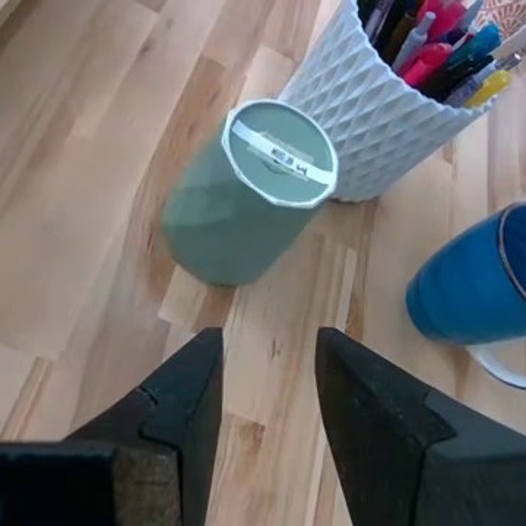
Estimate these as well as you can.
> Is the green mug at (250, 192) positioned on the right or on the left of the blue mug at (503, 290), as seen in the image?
left
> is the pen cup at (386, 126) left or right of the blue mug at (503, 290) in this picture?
left
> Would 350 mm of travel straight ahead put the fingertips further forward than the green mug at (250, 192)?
yes
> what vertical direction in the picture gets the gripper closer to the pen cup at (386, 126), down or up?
up
